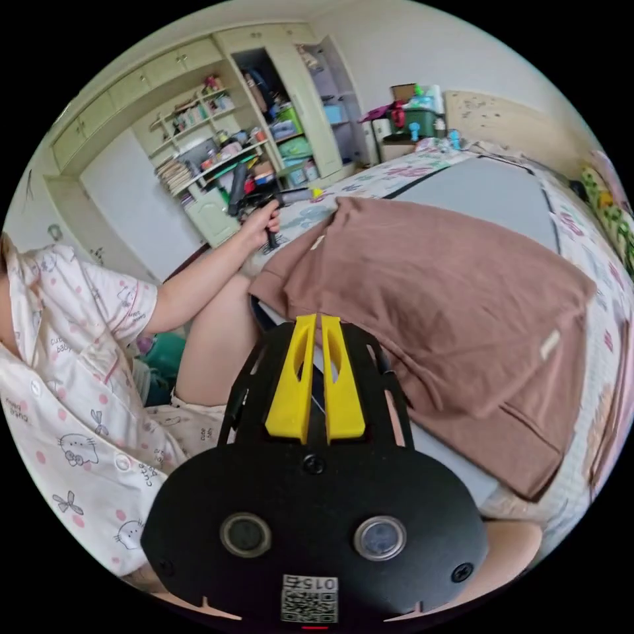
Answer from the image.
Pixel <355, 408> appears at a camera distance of 66 mm.
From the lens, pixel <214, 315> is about 340 mm away.
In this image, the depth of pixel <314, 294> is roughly 291 mm.
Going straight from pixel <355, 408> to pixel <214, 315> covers 355 mm.
